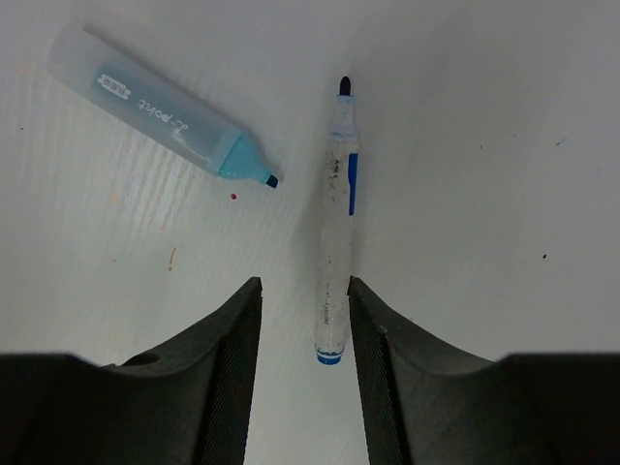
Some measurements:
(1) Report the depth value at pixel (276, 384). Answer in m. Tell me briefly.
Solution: About 0.215 m.
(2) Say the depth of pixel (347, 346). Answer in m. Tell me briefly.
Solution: It's about 0.208 m away.
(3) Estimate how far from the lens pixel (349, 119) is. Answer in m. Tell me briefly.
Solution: Maybe 0.166 m.
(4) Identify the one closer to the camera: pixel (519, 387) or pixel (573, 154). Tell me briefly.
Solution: Looks like pixel (519, 387).
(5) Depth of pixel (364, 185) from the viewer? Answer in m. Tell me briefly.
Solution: Pixel (364, 185) sits about 0.181 m away.
